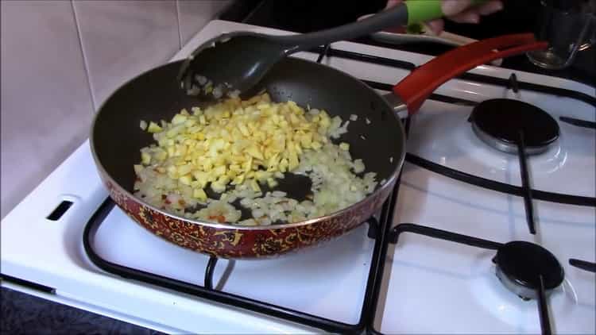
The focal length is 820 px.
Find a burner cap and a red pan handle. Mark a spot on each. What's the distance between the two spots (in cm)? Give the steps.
Burner cap: pixel (512, 123), depth ≈ 76.3 cm
Red pan handle: pixel (460, 65), depth ≈ 71.7 cm
Offset across the image ≈ 7.5 cm
Depth offset = 76.3 - 71.7 = 4.6 cm
Straight-line distance = sqrt(offset across the image^2 + depth offset^2) = sqrt(7.5^2 + 4.6^2) = 8.8 cm
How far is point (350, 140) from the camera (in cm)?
75.3
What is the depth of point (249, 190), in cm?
68.8
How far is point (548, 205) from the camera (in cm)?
70.3
